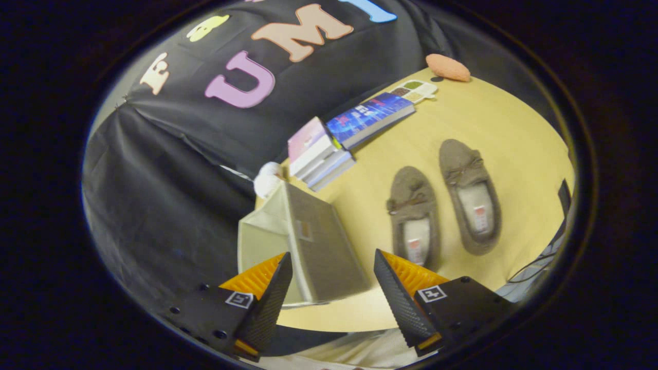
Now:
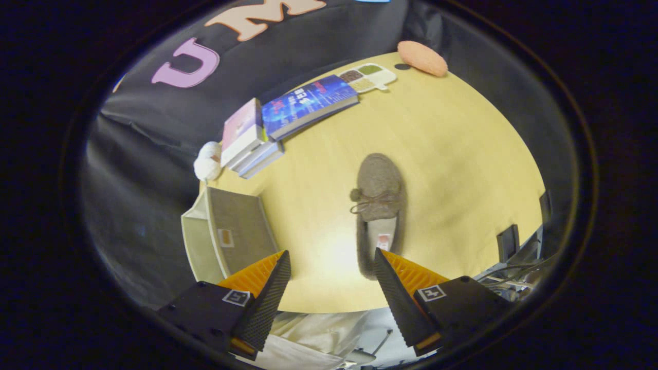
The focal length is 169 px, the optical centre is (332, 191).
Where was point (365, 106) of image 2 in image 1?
[422, 113]
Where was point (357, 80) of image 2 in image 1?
[407, 94]
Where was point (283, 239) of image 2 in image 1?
[360, 245]
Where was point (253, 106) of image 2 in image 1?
[317, 122]
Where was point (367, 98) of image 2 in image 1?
[421, 108]
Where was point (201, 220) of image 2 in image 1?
[262, 229]
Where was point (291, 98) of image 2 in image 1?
[354, 113]
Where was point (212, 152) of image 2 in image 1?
[274, 170]
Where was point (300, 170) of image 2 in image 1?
[377, 173]
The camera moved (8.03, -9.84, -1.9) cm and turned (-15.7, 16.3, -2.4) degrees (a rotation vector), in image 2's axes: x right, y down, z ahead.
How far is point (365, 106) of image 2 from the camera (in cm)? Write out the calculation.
Match in image 1: (422, 113)
Lens distortion: too large to triangulate
Estimated depth ≈ 38.8 cm
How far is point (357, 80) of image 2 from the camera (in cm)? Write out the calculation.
Match in image 1: (407, 94)
Lens distortion: too large to triangulate
Estimated depth ≈ 40.5 cm
